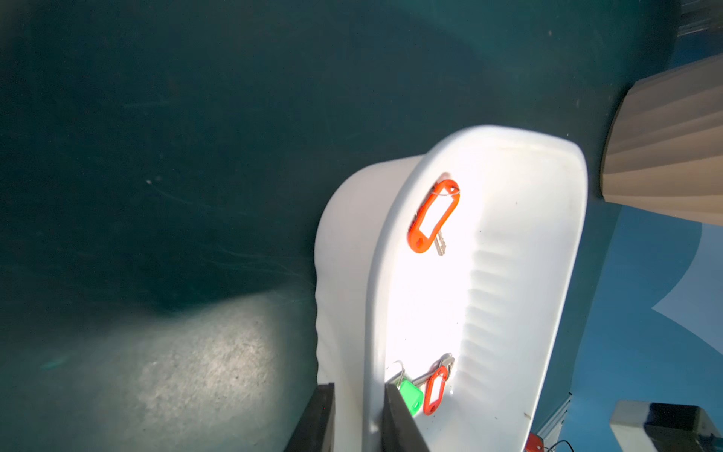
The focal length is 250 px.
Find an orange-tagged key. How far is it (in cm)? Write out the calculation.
Position in the image: (443, 200)
Edge pixels: (411, 248), (454, 181)
Apparent size = √((454 - 411)² + (248 - 181)²) = 80 px
Actual size ≈ 4.9 cm
Distance = focal length · actual size / apparent size = 250 · 4.9 / 80 = 15.3 cm
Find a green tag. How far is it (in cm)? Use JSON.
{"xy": [412, 394], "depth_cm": 20.1}
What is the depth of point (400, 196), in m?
0.075
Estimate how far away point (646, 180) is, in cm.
31.1
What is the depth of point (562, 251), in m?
0.157
